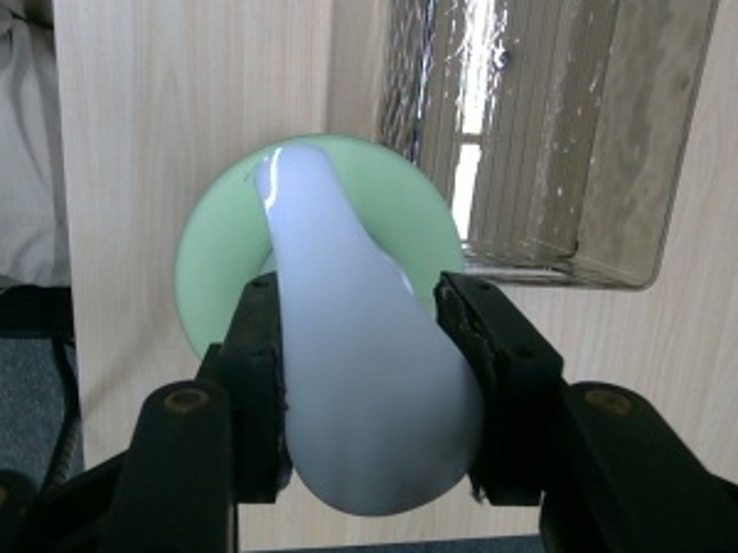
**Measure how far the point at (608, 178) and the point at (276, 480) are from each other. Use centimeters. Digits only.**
34.4

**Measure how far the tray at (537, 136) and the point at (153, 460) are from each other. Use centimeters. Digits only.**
35.5

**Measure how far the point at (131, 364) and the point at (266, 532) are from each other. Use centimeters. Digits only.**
16.5

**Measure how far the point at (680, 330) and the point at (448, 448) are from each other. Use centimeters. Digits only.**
41.6

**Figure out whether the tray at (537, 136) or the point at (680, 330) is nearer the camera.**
tray at (537, 136)

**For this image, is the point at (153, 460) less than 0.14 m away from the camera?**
Yes.

